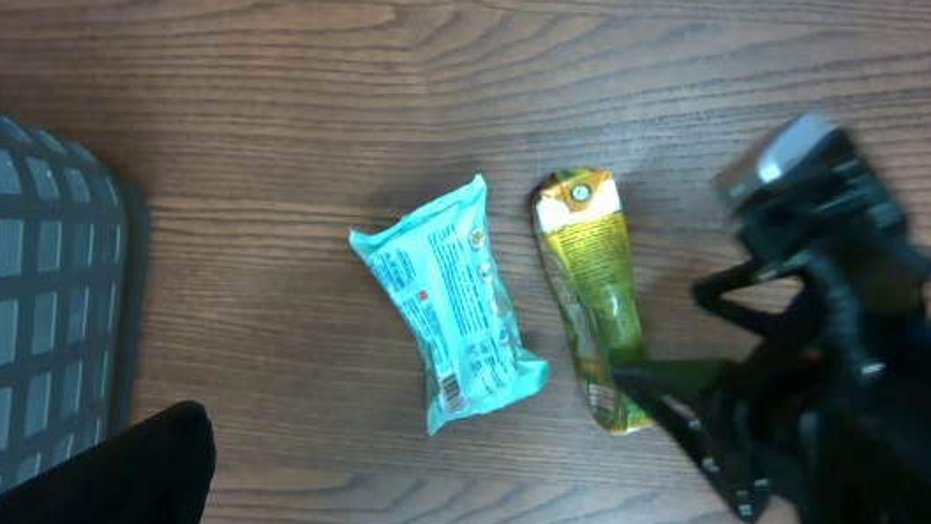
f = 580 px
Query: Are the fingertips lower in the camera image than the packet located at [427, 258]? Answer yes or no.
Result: Yes
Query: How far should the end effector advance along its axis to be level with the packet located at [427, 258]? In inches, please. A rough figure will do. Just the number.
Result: 8
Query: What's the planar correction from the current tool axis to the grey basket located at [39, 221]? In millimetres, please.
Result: 197 to the left and 30 down
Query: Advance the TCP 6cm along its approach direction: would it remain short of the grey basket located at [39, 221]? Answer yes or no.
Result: Yes
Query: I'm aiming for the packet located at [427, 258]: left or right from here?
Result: left
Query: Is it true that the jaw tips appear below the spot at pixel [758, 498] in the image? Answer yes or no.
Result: No
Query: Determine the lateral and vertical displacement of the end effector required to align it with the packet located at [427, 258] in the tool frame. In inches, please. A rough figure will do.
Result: 2 to the left and 3 down
